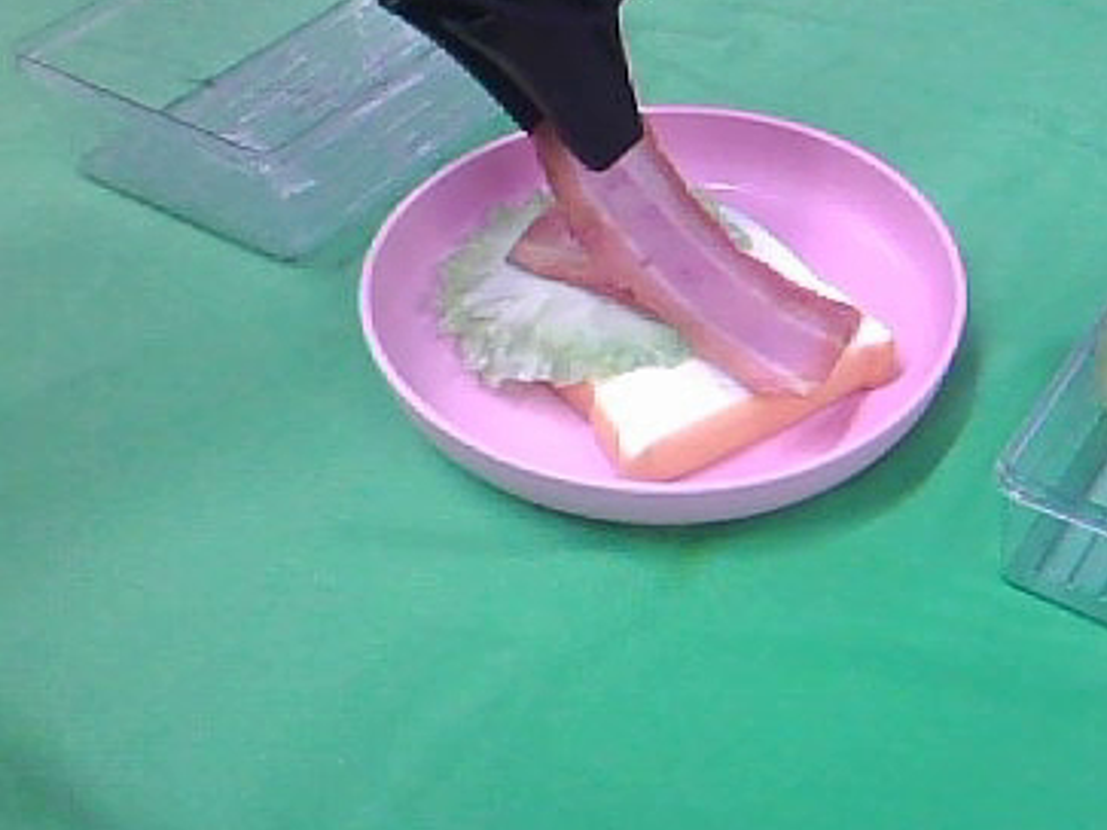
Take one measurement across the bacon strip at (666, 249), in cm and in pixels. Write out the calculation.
Real size ≈ 12.0 cm
Opposite edges: (535, 136), (821, 384)
Apparent size = √((821 - 535)² + (384 - 136)²) = 379 px
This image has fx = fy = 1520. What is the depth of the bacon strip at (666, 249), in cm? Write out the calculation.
Depth = focal length × real size / apparent size = 1520 × 12.0 / 379 = 48.1 cm
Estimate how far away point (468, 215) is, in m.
0.560
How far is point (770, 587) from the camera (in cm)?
46.9
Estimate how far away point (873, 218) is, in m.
0.566
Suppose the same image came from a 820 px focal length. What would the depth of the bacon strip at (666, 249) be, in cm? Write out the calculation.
Depth = focal length × real size / apparent size = 820 × 12.0 / 379 = 26.0 cm
